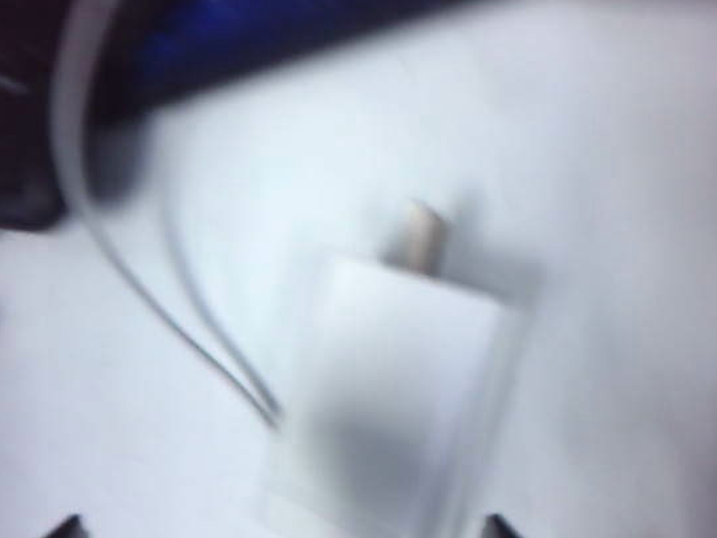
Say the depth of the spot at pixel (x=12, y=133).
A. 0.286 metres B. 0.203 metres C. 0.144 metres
B
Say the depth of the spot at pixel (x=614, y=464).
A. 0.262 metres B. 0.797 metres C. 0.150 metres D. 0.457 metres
C
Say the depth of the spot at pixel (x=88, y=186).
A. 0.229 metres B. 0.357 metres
A
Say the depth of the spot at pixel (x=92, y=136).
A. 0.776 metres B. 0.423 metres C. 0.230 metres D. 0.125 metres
C
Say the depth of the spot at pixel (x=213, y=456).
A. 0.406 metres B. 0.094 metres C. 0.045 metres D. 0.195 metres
D
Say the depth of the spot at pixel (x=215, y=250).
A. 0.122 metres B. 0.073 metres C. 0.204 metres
C
